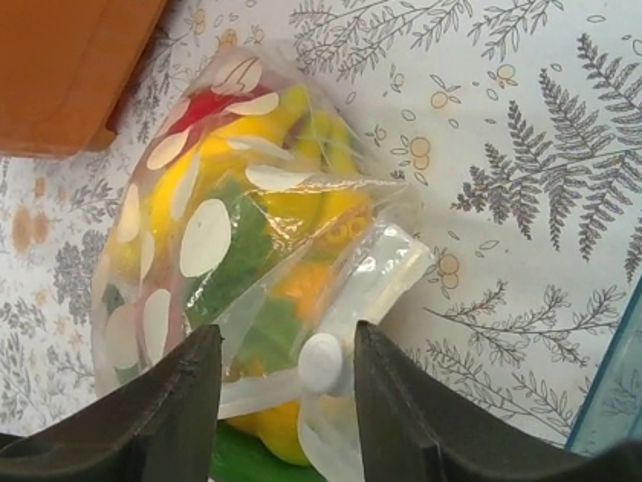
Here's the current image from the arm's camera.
Seen from the camera, the point at [418, 66] lies at a depth of 30.3 centimetres.
For the point at [413, 60] versus the point at [278, 179], closer to the camera is the point at [278, 179].
Looking through the camera, the point at [436, 421] is about 8.6 centimetres away.
The actual distance between the point at [413, 60] and the point at [278, 179] is close to 12.6 centimetres.
The straight-line distance between the point at [436, 421] and the point at [632, 101] is 20.6 centimetres.
